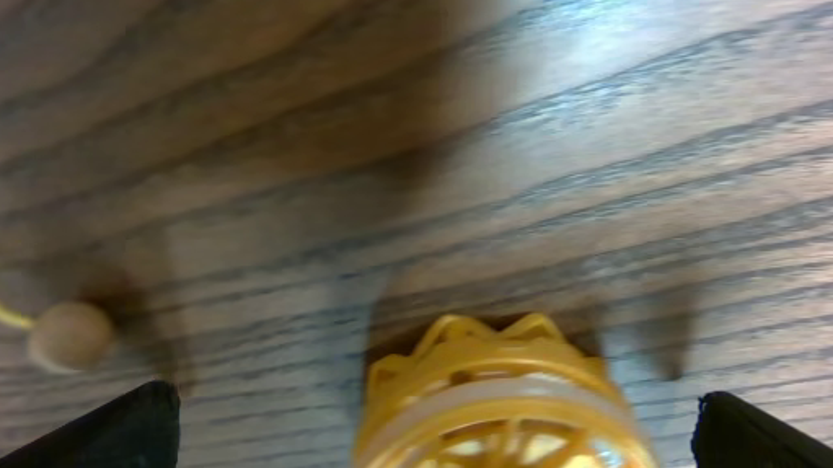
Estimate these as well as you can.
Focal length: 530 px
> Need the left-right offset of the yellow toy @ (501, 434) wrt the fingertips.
Right by 1.0 cm
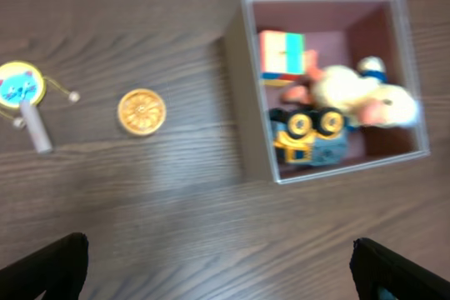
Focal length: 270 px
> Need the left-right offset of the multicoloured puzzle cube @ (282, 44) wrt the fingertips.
Right by 7.1 cm
